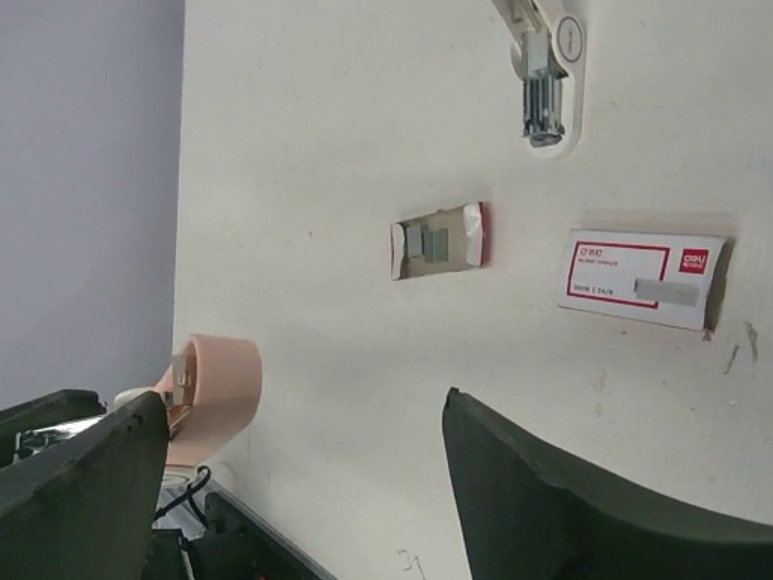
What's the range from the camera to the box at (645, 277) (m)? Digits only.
0.254

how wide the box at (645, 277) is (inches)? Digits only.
1.5

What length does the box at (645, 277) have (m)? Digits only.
0.065

